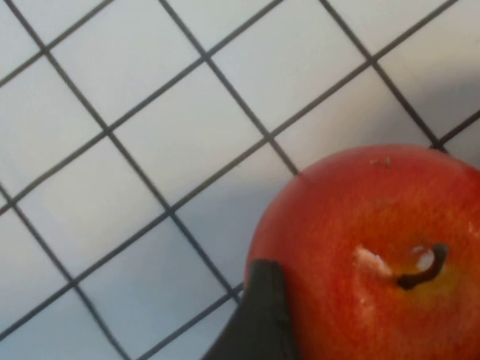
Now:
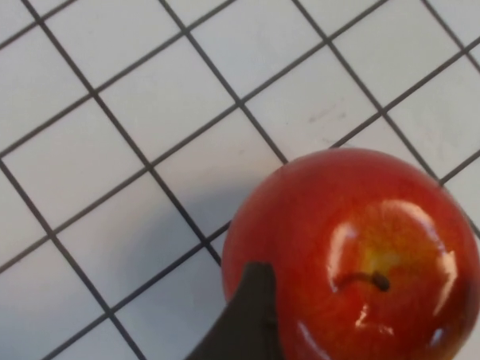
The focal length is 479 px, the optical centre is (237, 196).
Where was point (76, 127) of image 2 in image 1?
[290, 17]
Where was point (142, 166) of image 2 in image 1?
[364, 58]
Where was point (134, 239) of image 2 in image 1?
[357, 140]
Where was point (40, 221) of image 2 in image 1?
[255, 122]
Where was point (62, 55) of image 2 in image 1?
out of view
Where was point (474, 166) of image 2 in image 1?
out of view
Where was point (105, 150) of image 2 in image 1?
[322, 42]
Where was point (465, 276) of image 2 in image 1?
out of view
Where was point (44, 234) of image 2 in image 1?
[260, 135]
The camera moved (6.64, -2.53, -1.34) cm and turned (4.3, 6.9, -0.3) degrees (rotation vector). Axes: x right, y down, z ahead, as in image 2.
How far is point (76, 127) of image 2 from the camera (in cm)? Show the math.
In image 1: (290, 17)
Lens distortion: small
With the camera's turn undone = (290, 17) rotated by (-4.3, -6.9, 0.3) degrees = (232, 58)
Parallax in x = 232 - 76 = 156 px
Pixels from centre = 232 - 237 = -5 px
Depth = (focal length · move right - pixels from centre · move ahead) / parallax = (479 · 6.64 - (-5) · (-1.34)) / 156 = (3180.56 - 6.7) / 156 = 3173.86 / 156 = 20.3 cm
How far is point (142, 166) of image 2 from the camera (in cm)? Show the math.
In image 1: (364, 58)
Lens distortion: small
With the camera's turn undone = (364, 58) rotated by (-4.3, -6.9, 0.3) degrees = (303, 99)
Parallax in x = 303 - 142 = 161 px
Pixels from centre = 303 - 237 = 66 px
Depth = (focal length · move right - pixels from centre · move ahead) / parallax = (479 · 6.64 - 66 · (-1.34)) / 161 = (3180.56 - (-88.44)) / 161 = 3269 / 161 = 20.3 cm
